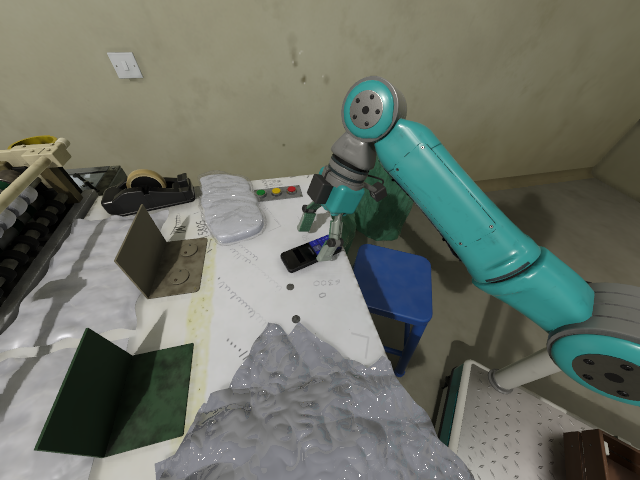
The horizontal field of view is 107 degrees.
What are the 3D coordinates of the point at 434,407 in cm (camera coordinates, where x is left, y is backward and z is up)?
(-45.1, -94.2, -66.0)

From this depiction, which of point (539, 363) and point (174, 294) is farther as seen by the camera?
point (539, 363)

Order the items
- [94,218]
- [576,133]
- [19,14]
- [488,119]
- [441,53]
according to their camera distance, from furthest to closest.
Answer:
[576,133] > [488,119] > [441,53] > [19,14] > [94,218]

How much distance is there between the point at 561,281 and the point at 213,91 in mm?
1336

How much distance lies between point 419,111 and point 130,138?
1536 mm

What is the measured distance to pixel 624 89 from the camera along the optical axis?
5.310 feet

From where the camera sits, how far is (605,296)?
271mm

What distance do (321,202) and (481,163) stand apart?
1.955 meters

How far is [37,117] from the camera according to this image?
1.017 meters

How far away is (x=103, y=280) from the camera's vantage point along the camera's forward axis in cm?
41.3

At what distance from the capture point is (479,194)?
288 millimetres

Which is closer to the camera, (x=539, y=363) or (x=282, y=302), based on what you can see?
(x=282, y=302)

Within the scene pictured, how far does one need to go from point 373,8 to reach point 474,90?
76.7 cm

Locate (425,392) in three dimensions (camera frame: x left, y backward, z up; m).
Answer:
(-0.431, -0.976, -0.623)

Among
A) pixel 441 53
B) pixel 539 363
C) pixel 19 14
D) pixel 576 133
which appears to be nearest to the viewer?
pixel 539 363

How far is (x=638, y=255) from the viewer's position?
1.529m

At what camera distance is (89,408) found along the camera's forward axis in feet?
0.864

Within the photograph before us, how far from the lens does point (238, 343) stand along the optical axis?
0.361 metres

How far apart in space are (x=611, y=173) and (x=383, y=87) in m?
3.030

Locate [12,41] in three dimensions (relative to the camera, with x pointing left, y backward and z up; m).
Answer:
(1.095, -0.851, 0.707)

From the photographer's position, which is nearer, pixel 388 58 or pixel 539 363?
pixel 539 363

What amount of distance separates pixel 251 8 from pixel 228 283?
1.103 meters

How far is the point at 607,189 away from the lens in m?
2.036
